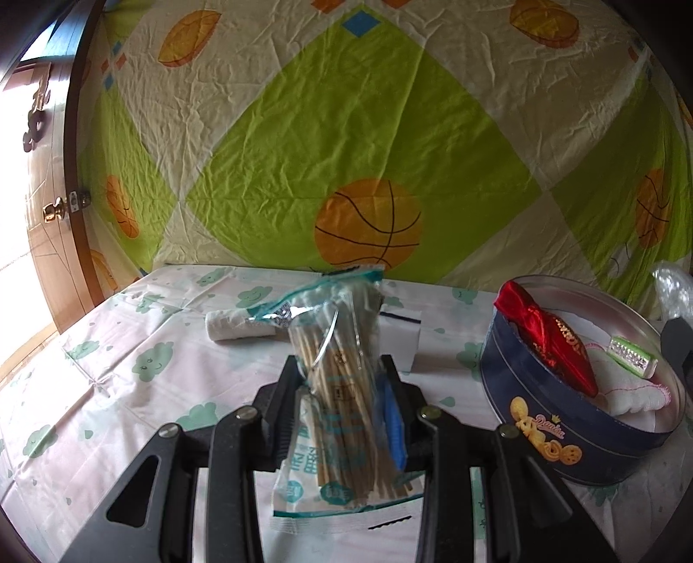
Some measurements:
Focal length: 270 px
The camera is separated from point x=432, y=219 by 32.5 centimetres.
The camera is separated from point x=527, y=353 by 14.9 centimetres.
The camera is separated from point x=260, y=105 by 28.0 centimetres.
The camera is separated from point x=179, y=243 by 44.5 centimetres.
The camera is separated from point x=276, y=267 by 43.5 centimetres.
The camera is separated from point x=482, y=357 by 23.3 centimetres.
